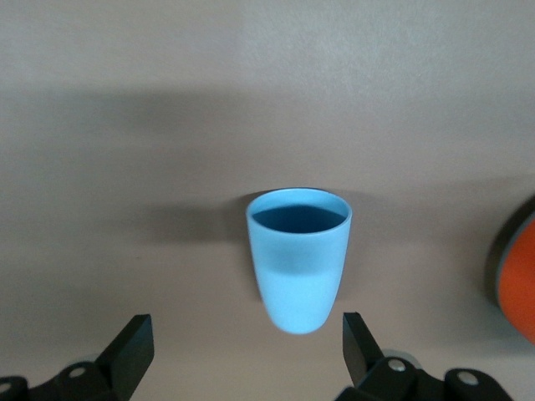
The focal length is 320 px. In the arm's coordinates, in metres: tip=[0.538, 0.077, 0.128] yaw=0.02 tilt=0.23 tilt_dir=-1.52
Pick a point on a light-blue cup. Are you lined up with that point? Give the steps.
Light-blue cup: at (298, 225)
Going straight down, the gripper lands at: (252, 243)
Gap right in the picture ≈ 0.038 m
Gap up in the picture ≈ -0.004 m
Picture right, in the arm's axes = (cos(yaw), sin(yaw)) = (cos(0.02), sin(0.02)) = (1.000, 0.020)
Picture up, in the arm's axes = (-sin(yaw), cos(yaw)) = (-0.020, 1.000)
Move = gap right × picture right + gap up × picture up = 0.038 × (1.000, 0.020) + (-0.004) × (-0.020, 1.000) = (0.038, -0.003) m
Target = tip + move = (0.538, 0.077) + (0.038, -0.003) = (0.576, 0.074) m
Distance to move = √(0.038² + (-0.003)²) = 0.038 m
Lined up (within 0.02 m)? 0.038 ≥ 0.02, so no
